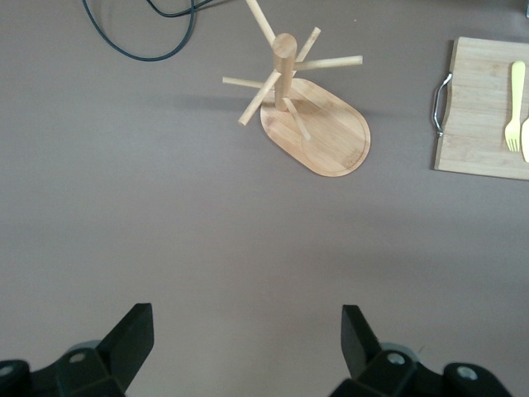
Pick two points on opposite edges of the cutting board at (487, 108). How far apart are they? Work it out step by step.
Physical span ≈ 24.0 cm
Endpoints: (481, 175), (495, 41)
Apparent span = √((495 − 481)² + (175 − 41)²) = 135 px
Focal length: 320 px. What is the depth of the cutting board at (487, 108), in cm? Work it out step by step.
Distance = focal length × physical span ÷ apparent span = 320 × 24.0 ÷ 135 = 56.9 cm
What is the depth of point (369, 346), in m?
0.116
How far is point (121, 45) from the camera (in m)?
0.603
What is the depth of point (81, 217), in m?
0.634
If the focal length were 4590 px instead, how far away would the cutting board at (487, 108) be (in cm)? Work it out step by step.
Distance = focal length × physical span ÷ apparent span = 4590 × 24.0 ÷ 135 = 816.0 cm
